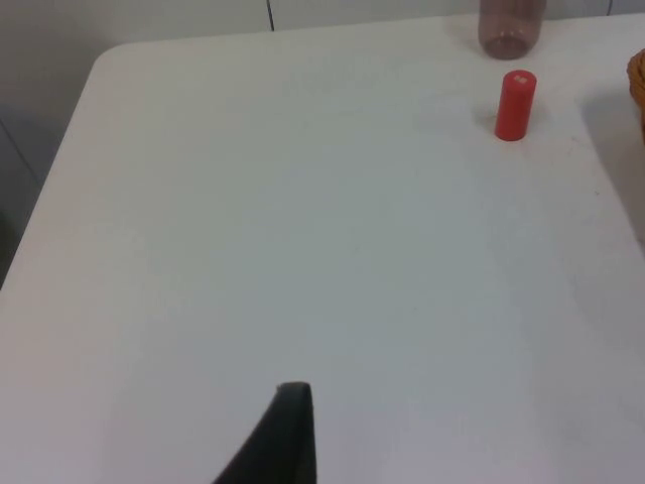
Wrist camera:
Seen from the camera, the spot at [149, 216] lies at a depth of 568 mm.
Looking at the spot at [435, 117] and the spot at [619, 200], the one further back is the spot at [435, 117].
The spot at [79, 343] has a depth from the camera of 480 mm.
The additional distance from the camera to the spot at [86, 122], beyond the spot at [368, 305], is 189 mm.
